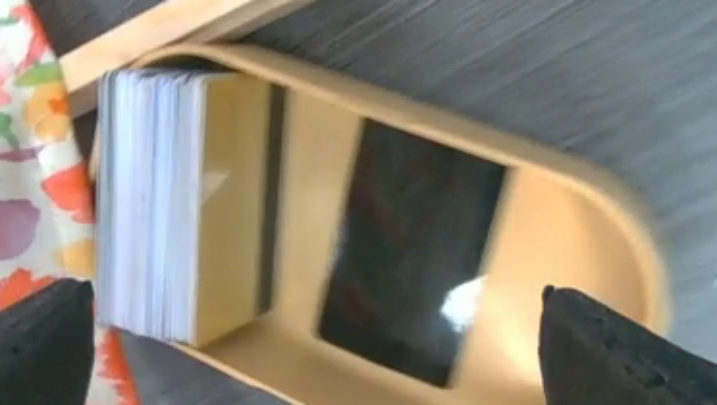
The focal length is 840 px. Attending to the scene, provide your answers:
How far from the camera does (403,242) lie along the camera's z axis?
0.29 m

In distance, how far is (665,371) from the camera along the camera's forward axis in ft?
0.33

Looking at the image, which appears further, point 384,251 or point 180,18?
point 384,251

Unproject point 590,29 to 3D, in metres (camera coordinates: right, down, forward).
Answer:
(0.071, -0.053, 0.257)

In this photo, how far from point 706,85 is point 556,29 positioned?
0.155ft

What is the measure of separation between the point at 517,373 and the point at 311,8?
14.4cm

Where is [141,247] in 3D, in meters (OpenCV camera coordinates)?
(-0.070, 0.015, 0.265)

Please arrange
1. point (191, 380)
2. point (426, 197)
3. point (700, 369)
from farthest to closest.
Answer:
point (191, 380)
point (426, 197)
point (700, 369)

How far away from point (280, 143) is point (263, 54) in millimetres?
32

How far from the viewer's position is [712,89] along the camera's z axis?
247mm

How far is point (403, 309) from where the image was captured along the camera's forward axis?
294mm

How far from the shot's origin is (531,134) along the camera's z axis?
0.27m

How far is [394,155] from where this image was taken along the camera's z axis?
286 mm

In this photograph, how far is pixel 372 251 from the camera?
0.968 feet

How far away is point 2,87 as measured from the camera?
0.896 ft

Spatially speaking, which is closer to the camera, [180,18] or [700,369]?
[700,369]

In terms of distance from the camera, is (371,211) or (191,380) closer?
(371,211)

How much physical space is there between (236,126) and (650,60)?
130mm

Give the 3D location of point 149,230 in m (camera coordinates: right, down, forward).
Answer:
(-0.067, 0.009, 0.263)

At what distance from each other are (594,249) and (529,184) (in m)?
0.03

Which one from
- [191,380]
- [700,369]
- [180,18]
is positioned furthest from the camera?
[191,380]

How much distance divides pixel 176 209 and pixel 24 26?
0.09 meters

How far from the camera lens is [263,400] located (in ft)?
1.08
